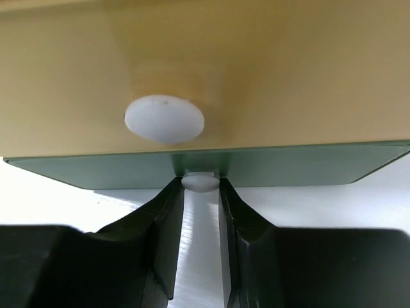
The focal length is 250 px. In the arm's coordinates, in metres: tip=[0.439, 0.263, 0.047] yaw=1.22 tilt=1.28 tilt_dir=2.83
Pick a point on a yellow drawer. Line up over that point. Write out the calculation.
Yellow drawer: pixel (288, 71)
Going straight down, the gripper lands at: (200, 184)
Gap right in the picture: about 0.040 m
Gap up in the picture: about 0.003 m
Picture right, in the arm's axes = (cos(yaw), sin(yaw)) = (cos(1.22), sin(1.22)) = (0.344, 0.939)
Picture up, in the arm's axes = (-sin(yaw), cos(yaw)) = (-0.939, 0.344)
Move = gap right * picture right + gap up * picture up = 0.040 * (0.344, 0.939) + 0.003 * (-0.939, 0.344) = (0.011, 0.039) m
Target = tip + move = (0.439, 0.263) + (0.011, 0.039) = (0.450, 0.302) m
Length of the move = sqrt(0.011^2 + 0.039^2) = 0.041 m
Lined up to begin with (within 0.02 m)? 0.041 >= 0.02, so no
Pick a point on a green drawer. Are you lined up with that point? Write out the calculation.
Green drawer: pixel (288, 167)
Going straight down, the gripper lands at: (200, 184)
Gap right in the picture: about 0.048 m
Gap up in the picture: about 0.002 m
Picture right, in the arm's axes = (cos(yaw), sin(yaw)) = (cos(1.22), sin(1.22)) = (0.344, 0.939)
Picture up, in the arm's axes = (-sin(yaw), cos(yaw)) = (-0.939, 0.344)
Move = gap right * picture right + gap up * picture up = 0.048 * (0.344, 0.939) + 0.002 * (-0.939, 0.344) = (0.015, 0.046) m
Target = tip + move = (0.439, 0.263) + (0.015, 0.046) = (0.454, 0.309) m
Length of the move = sqrt(0.015^2 + 0.046^2) = 0.048 m
Lined up (within 0.02 m)? 0.048 >= 0.02, so no
